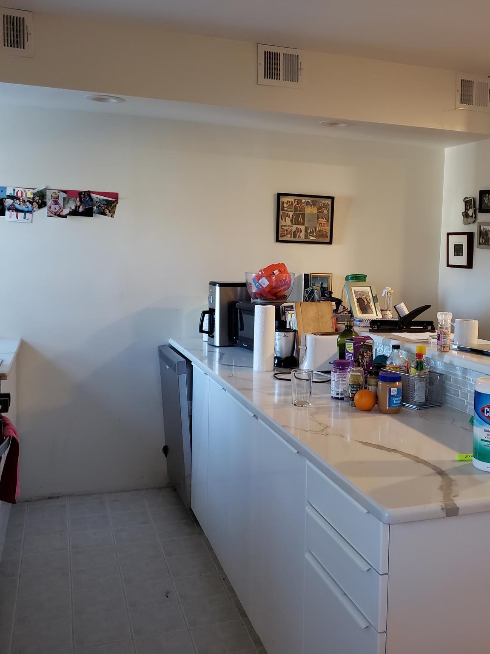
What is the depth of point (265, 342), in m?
2.764
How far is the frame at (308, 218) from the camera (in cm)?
405.2
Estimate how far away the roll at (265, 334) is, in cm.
281.2
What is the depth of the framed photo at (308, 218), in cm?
405.2
